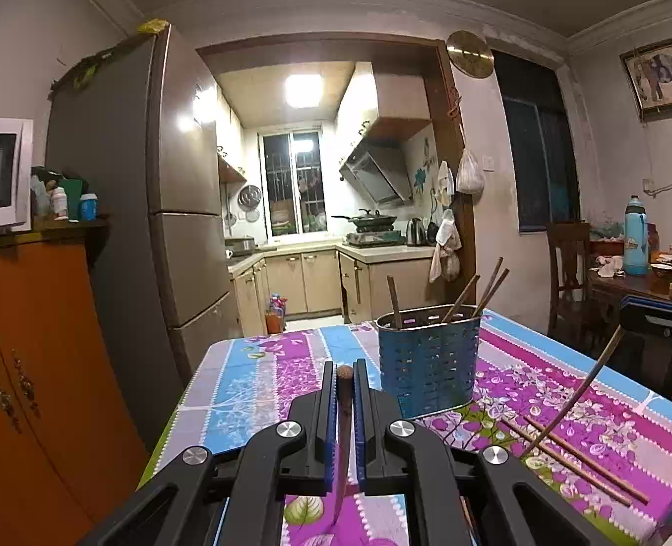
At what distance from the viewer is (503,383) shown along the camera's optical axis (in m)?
0.433

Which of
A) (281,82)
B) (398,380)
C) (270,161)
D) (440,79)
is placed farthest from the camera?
(270,161)

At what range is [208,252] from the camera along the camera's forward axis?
3.670 ft

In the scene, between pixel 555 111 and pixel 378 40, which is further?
pixel 555 111

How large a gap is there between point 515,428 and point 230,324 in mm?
1199

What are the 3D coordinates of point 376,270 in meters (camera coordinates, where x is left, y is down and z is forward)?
(-0.247, -0.016, 1.850)

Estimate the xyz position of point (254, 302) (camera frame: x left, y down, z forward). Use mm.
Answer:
(624, 223, 2267)

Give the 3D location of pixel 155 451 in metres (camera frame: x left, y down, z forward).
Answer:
(0.263, 0.252, 0.329)

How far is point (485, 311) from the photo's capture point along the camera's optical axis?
0.799 m

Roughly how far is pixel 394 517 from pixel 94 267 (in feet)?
3.495

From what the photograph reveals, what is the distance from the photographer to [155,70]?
2.324ft

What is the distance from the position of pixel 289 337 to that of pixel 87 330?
2.010 ft

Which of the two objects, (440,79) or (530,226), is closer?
(440,79)

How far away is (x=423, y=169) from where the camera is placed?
2.108 metres

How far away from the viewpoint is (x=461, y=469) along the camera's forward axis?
6.2 centimetres

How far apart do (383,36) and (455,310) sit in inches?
68.36

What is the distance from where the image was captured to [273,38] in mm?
1321

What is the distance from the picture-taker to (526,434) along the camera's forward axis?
29.6 cm

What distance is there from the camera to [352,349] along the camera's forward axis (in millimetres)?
657

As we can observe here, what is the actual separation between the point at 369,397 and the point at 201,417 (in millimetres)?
447

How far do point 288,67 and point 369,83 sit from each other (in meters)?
0.766

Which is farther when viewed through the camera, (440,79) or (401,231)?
(401,231)

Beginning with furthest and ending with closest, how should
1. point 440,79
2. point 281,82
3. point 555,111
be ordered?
point 281,82 → point 555,111 → point 440,79
